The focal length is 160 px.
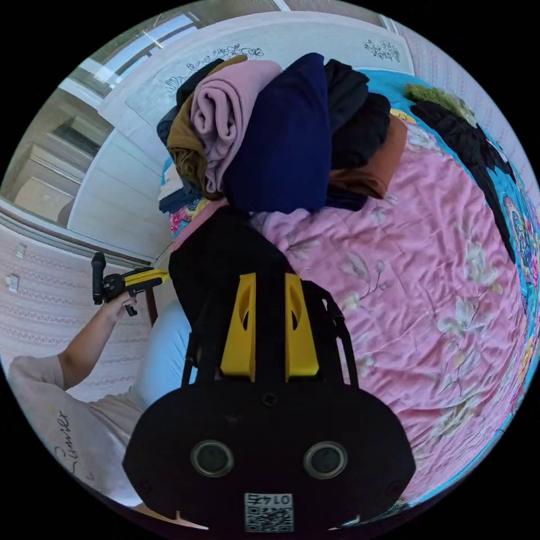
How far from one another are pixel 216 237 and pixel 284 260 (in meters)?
0.162

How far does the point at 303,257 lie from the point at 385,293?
150mm

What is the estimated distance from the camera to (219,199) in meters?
0.349

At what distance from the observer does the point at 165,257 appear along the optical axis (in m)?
1.392

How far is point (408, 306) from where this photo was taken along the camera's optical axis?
0.197 metres

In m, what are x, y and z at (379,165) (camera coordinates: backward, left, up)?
(-0.186, -0.178, 0.183)

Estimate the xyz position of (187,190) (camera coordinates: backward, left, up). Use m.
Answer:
(-0.351, 0.227, 0.227)

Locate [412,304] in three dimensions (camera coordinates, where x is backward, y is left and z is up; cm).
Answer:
(-19.5, -23.0, -4.5)

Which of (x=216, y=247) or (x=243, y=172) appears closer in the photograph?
(x=243, y=172)

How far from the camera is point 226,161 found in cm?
21.6

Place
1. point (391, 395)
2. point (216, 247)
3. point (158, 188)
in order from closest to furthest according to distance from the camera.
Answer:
point (391, 395) < point (216, 247) < point (158, 188)

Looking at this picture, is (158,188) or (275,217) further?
(158,188)

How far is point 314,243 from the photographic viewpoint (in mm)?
267

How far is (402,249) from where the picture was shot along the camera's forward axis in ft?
0.687

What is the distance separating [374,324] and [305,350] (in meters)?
0.211

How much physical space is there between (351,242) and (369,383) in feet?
0.786

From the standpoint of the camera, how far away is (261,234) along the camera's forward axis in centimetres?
29.5

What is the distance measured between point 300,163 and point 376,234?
0.550 ft

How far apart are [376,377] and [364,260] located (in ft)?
0.648

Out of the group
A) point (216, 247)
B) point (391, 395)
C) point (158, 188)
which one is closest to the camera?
point (391, 395)

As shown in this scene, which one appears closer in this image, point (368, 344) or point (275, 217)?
point (368, 344)

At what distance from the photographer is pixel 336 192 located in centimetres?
25.0

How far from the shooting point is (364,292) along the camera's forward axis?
223mm
